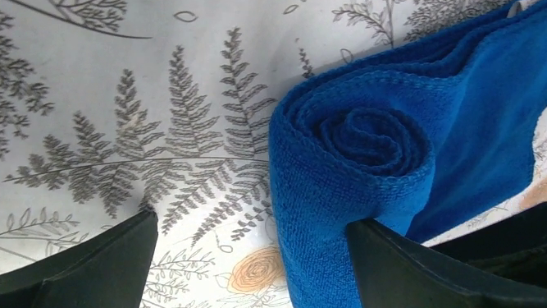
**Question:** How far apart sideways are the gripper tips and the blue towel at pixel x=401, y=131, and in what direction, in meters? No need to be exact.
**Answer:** right: 0.06m

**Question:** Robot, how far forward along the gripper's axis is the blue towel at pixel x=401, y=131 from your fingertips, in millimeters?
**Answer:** 19mm

